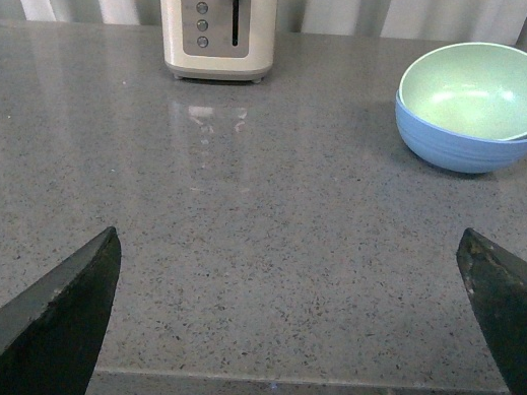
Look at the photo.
whats the distance gripper tips -> the green bowl at (487, 90)
Measure in centimetres. 40.8 cm
The blue bowl at (463, 153) within 60 cm of the fingers' ends? yes
